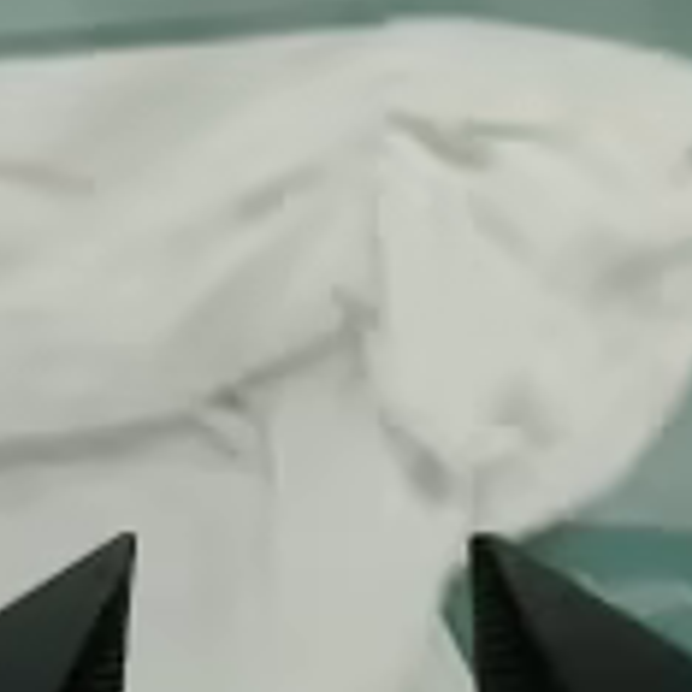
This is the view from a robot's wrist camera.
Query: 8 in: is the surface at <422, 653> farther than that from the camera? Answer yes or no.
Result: yes
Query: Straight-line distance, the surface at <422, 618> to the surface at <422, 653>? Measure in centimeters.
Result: 1.0 cm
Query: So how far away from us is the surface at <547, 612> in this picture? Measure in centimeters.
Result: 16.6 cm
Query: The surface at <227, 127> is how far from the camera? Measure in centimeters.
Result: 36.9 cm
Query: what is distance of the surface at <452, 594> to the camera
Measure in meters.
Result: 0.372 m
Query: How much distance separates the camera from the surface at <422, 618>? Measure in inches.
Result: 14.8 in
